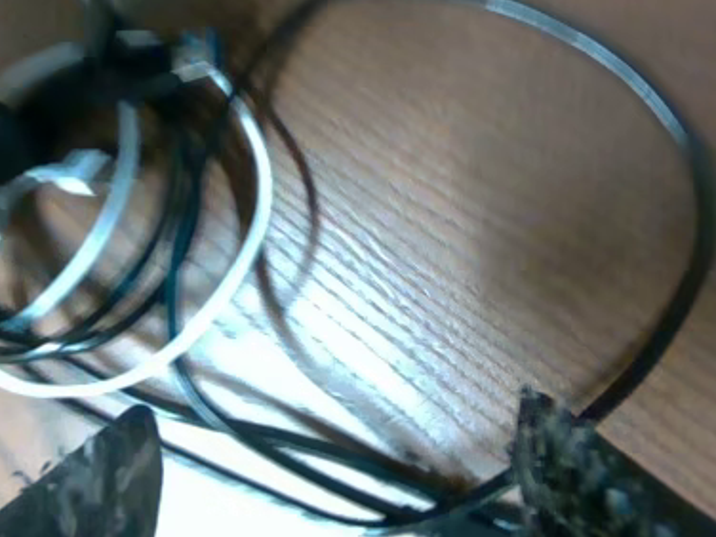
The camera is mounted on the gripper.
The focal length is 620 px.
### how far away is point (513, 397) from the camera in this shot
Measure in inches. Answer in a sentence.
The camera is separated from point (513, 397) by 6.3 inches.

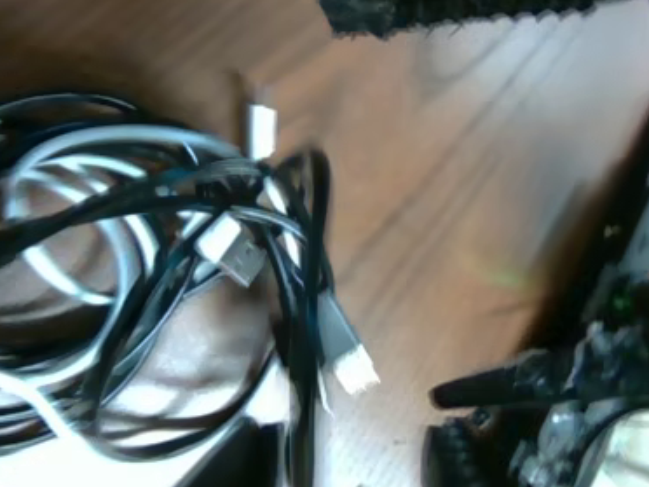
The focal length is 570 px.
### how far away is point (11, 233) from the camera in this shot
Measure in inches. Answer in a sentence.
The camera is separated from point (11, 233) by 5.9 inches.

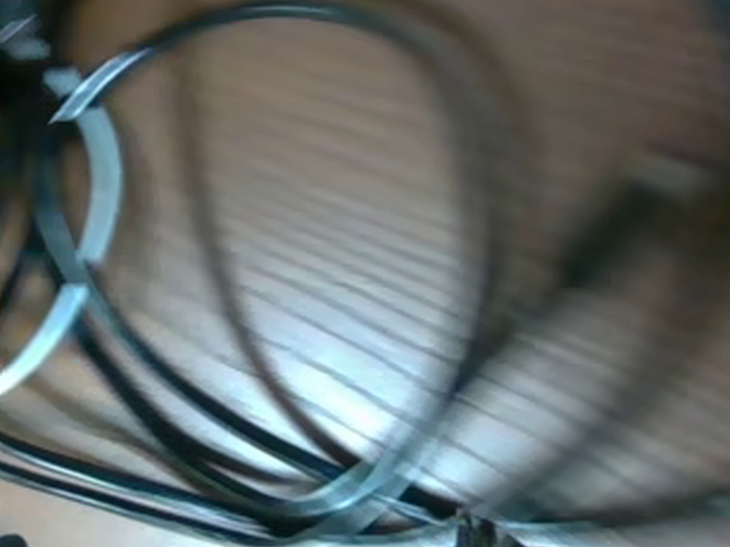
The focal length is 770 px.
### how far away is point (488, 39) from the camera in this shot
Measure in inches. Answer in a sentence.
The camera is separated from point (488, 39) by 6.2 inches.

